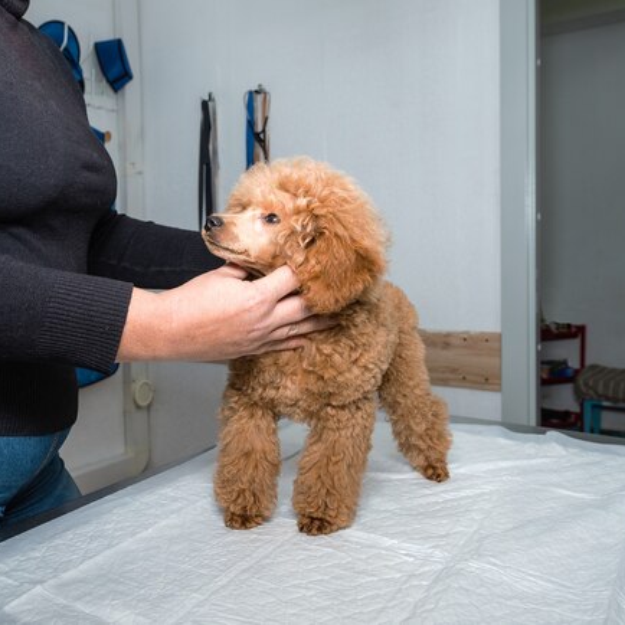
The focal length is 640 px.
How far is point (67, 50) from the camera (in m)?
2.082
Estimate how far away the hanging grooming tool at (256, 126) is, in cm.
207.6
